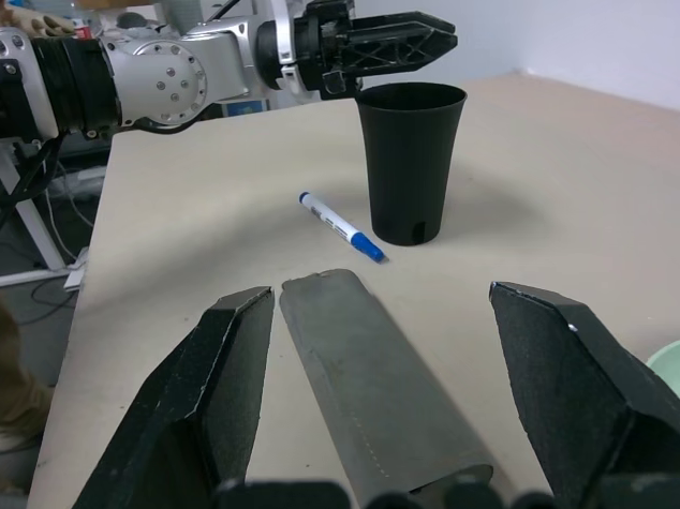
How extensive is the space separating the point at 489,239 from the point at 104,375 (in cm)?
30.3

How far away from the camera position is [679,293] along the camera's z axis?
0.967 feet

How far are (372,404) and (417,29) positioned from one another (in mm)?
227

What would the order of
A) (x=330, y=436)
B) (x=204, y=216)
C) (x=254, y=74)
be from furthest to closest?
(x=204, y=216)
(x=254, y=74)
(x=330, y=436)

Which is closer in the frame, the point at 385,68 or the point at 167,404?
the point at 167,404

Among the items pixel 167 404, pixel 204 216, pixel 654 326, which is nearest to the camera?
pixel 167 404

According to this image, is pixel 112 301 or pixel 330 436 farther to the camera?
pixel 112 301

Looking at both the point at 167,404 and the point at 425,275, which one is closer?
the point at 167,404

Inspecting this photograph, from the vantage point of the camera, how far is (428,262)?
336 millimetres

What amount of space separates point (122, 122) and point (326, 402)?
22.4 cm

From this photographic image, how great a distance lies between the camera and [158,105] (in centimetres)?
28.4

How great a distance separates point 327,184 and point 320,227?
3.47 inches

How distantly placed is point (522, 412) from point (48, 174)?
0.318 meters

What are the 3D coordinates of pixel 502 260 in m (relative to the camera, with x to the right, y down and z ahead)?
(0.127, 0.005, 0.333)

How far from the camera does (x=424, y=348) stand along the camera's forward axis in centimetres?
26.2

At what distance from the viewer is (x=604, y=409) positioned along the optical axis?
63 mm

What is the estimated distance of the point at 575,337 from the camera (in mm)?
70

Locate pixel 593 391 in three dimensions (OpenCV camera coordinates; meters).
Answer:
(0.039, 0.021, 0.065)

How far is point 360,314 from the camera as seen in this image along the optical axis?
259mm

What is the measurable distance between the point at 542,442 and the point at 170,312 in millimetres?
277

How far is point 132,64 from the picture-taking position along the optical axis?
267 millimetres

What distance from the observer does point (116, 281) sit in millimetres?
339

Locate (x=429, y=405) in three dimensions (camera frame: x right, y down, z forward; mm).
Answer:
(43, 73, 203)
